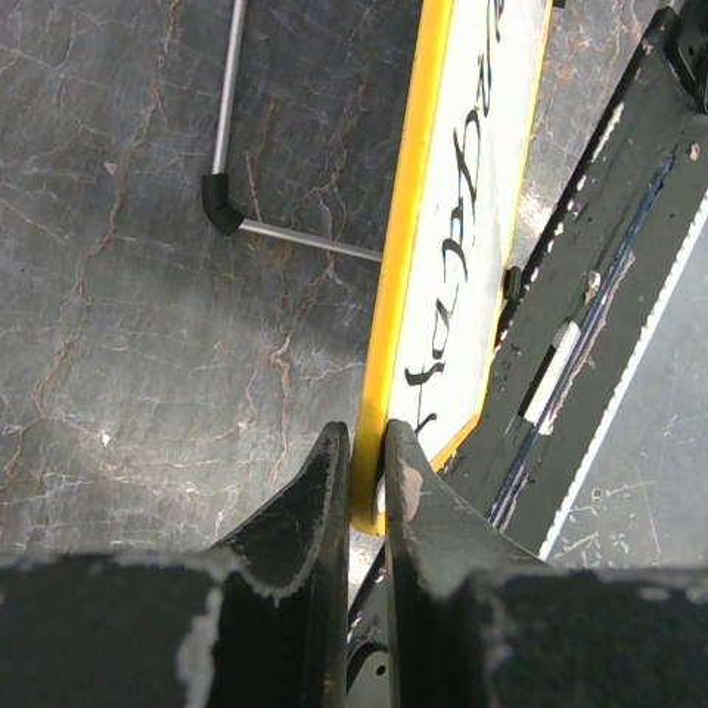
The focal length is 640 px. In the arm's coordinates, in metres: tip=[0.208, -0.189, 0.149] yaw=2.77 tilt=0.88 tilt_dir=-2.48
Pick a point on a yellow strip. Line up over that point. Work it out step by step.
Yellow strip: pixel (376, 354)
Where the gripper would land: (190, 356)
Gap right in the picture: about -0.006 m (measured in the arm's xy plane; from this camera angle, the point appears right of the landing spot)
Gap up in the picture: about 0.021 m
Picture right, in the arm's axes = (cos(yaw), sin(yaw)) = (cos(2.77), sin(2.77)) = (-0.932, 0.363)
Picture up, in the arm's axes = (-sin(yaw), cos(yaw)) = (-0.363, -0.932)
Move = gap right * picture right + gap up * picture up = -0.006 * (-0.932, 0.363) + 0.021 * (-0.363, -0.932) = (-0.002, -0.022) m
Target = tip + move = (0.208, -0.189) + (-0.002, -0.022) = (0.206, -0.211) m
Distance to move = sqrt((-0.002)^2 + (-0.022)^2) = 0.022 m
Lined up before the move (within 0.02 m)? 0.022 >= 0.02, so no
